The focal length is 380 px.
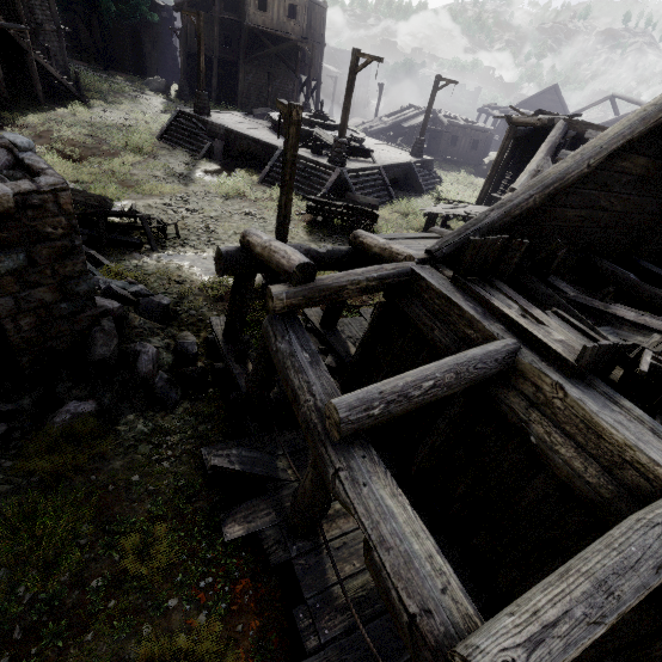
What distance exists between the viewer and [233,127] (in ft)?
74.5

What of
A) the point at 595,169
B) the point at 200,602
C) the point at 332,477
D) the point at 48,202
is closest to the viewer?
the point at 332,477

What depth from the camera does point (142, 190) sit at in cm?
1551

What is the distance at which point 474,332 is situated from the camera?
5020 millimetres

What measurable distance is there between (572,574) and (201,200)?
17158 millimetres

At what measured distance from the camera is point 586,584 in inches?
98.7

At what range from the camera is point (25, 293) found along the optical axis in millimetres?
5794

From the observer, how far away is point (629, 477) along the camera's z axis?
3.42 m

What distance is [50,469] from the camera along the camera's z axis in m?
5.43

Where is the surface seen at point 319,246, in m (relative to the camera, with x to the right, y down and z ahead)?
(-0.41, -3.20, 14.78)

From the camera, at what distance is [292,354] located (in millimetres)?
5017

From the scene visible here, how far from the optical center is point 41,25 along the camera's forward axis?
24.9m

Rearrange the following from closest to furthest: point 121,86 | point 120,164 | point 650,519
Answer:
point 650,519, point 120,164, point 121,86

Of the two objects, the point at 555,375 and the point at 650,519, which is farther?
the point at 555,375

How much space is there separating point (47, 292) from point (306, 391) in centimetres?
446

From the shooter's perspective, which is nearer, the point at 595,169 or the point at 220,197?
the point at 595,169

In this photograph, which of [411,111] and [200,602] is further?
[411,111]

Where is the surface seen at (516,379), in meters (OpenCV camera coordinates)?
(2.24, 0.58, 4.49)

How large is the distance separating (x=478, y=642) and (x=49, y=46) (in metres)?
33.3

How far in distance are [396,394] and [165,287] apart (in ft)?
28.0

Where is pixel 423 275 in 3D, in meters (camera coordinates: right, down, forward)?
(1.43, -0.85, 5.84)

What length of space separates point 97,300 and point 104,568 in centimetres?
517

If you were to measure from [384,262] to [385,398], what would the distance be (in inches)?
156
